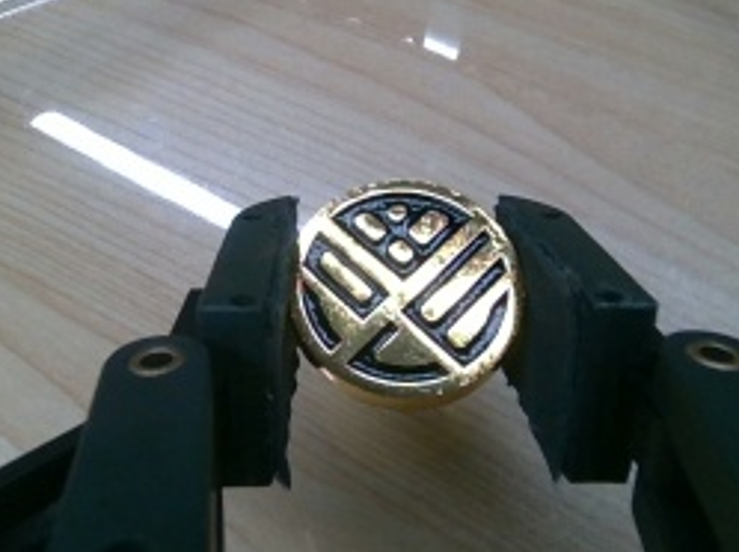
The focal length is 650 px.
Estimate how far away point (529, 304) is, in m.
0.085
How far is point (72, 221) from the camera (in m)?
0.149
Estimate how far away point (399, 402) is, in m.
0.080
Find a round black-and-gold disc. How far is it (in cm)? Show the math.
Position in the image: (408, 283)
Endpoints: (406, 182), (406, 408)
Apparent span = 408 - 182 = 226 px
Actual span ≈ 3.1 cm
Distance = focal length * actual span / apparent span = 650 * 3.1 / 226 = 8.9 cm
